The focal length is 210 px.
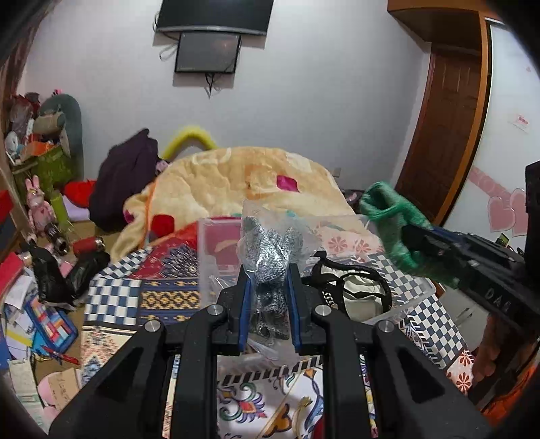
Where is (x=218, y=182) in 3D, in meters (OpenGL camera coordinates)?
(-0.176, 0.120, -0.678)

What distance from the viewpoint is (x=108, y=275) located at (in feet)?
0.78

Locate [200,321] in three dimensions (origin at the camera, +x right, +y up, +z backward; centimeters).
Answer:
(-2.7, -4.0, -7.1)

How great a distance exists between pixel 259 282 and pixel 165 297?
17.5 centimetres

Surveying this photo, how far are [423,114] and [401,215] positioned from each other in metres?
2.35

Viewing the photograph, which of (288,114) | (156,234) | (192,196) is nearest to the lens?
(156,234)

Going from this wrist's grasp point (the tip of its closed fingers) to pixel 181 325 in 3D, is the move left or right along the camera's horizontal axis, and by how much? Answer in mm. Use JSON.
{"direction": "left", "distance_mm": 36}

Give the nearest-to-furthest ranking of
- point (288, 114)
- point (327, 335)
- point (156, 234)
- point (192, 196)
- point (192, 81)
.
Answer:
point (327, 335)
point (156, 234)
point (192, 196)
point (192, 81)
point (288, 114)

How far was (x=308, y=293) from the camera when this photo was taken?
92mm

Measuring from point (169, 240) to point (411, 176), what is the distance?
2.33 m

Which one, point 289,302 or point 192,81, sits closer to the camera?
point 289,302

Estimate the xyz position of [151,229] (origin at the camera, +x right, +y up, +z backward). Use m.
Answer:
(-0.320, -0.029, -0.493)

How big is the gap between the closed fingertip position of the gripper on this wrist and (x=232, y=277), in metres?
0.15

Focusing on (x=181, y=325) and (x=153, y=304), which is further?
(x=153, y=304)

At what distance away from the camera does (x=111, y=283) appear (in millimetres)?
209

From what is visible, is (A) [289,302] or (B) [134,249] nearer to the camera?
(A) [289,302]

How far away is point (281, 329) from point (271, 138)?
5.074 feet

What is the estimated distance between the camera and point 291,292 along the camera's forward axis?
0.09 m

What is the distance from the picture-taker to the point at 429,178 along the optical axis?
1.61 meters

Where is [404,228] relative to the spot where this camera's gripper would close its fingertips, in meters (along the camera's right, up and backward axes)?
(0.104, 0.027, -0.006)

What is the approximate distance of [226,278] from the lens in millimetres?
258

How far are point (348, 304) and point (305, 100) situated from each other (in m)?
1.53

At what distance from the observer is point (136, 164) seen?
2.061ft

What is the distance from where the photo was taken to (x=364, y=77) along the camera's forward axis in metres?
1.34

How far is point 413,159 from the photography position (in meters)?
1.79

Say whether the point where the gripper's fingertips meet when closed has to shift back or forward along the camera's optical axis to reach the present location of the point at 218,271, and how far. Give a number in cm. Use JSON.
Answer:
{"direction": "forward", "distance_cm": 13.2}

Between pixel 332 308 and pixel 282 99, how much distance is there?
5.083ft
